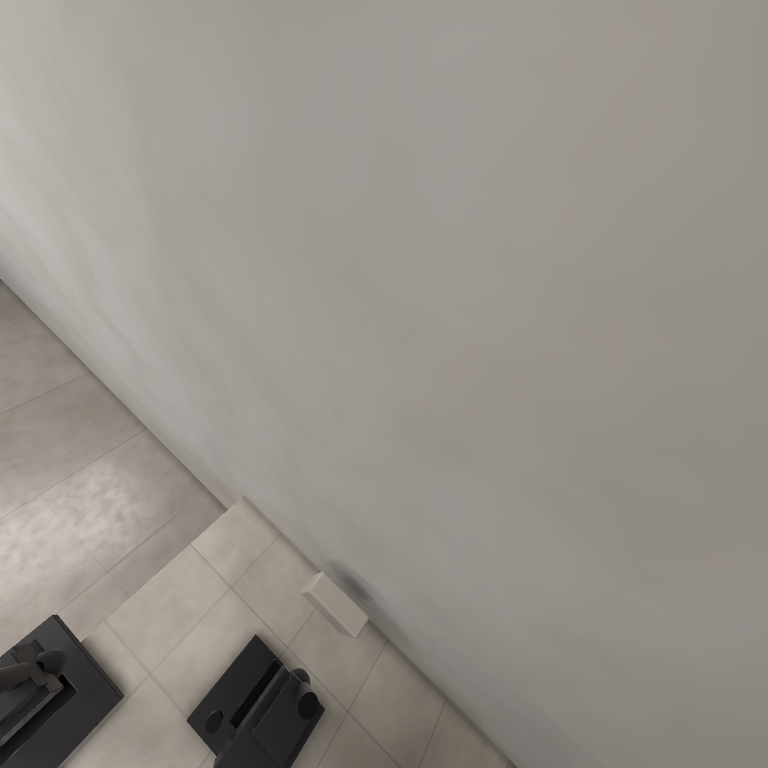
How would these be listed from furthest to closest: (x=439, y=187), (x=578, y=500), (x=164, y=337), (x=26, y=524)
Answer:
(x=26, y=524)
(x=164, y=337)
(x=578, y=500)
(x=439, y=187)

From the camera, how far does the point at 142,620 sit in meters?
1.10

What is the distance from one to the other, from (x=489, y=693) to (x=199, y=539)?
43.55 inches

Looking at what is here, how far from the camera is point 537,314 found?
0.24m

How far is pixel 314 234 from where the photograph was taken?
1.051ft

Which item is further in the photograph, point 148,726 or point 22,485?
point 22,485

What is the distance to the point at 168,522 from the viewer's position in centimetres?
194.6

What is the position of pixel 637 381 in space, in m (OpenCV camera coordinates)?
(0.173, -0.002, 0.221)

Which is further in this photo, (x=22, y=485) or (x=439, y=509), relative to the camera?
(x=22, y=485)

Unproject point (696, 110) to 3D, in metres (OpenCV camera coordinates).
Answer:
(0.139, -0.122, 0.144)

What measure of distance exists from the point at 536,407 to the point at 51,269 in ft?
5.37

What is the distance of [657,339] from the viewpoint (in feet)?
0.66

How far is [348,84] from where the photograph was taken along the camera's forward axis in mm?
224

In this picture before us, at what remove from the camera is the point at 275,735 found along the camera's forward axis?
30.54 inches

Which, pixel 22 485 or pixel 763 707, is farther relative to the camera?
pixel 22 485

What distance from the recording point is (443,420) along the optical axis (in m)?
0.36

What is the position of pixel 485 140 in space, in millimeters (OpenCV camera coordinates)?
(61, -147, 196)

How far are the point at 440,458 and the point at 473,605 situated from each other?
0.39 meters

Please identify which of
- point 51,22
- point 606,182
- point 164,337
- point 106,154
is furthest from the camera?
point 164,337

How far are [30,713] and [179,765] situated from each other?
1.648ft

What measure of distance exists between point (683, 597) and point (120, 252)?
1006 millimetres

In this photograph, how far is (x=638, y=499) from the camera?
27.2 centimetres

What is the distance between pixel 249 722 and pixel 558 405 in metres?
1.09
